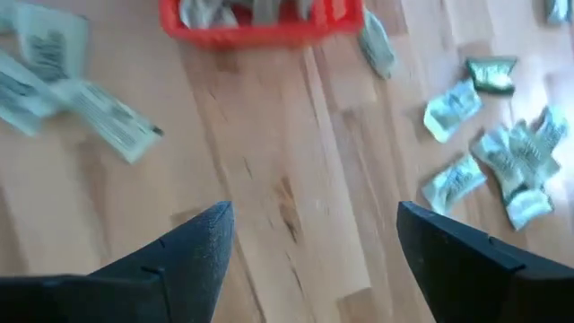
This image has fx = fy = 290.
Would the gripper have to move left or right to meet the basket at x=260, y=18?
Left.
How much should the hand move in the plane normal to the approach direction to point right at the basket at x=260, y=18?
It's 3 cm to the left and 8 cm up in the gripper's frame.
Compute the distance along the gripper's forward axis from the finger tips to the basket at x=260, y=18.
Estimated 13 cm.
